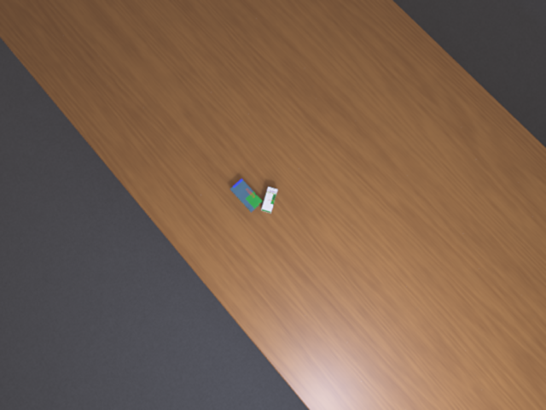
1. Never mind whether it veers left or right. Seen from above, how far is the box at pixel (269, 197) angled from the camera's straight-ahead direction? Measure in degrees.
18 deg
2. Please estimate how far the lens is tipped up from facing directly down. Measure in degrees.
10 deg
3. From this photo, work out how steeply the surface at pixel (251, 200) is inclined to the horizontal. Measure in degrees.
0 deg
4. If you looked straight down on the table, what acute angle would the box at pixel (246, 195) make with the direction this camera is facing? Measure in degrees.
41 deg
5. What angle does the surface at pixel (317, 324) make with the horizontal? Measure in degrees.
0 deg
